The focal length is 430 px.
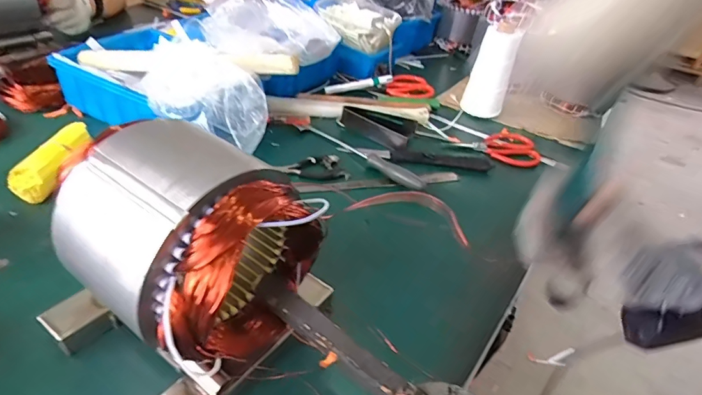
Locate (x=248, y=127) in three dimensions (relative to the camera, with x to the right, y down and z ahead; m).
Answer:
(-0.144, -0.098, 0.607)

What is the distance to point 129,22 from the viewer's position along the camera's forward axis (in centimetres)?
108.0

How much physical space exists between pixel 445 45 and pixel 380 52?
0.977 feet

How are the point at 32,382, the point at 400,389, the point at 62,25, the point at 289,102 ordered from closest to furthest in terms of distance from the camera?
the point at 400,389 < the point at 32,382 < the point at 289,102 < the point at 62,25

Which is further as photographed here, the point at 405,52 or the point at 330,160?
the point at 405,52

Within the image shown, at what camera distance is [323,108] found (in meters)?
0.745

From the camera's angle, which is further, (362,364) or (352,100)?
(352,100)

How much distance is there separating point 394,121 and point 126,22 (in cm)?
79.4

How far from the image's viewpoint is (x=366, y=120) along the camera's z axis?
2.321 ft

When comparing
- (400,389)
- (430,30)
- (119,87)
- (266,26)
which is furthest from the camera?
(430,30)

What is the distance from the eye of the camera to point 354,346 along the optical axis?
0.335 meters

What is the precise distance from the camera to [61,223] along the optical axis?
31.0cm

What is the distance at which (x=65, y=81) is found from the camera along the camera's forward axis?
25.79 inches

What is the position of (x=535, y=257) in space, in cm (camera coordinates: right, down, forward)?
(13.0, 4.2, 30.6)

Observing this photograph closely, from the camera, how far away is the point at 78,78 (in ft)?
2.081

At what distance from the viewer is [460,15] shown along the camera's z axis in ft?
3.405

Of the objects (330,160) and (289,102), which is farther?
(289,102)

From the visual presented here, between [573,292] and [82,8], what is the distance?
3.168 feet

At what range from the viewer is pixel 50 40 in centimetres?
82.9

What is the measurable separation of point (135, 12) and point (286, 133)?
68.4 centimetres

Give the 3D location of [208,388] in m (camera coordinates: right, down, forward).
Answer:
(-0.109, 0.146, 0.331)

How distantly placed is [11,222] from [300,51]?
442 millimetres
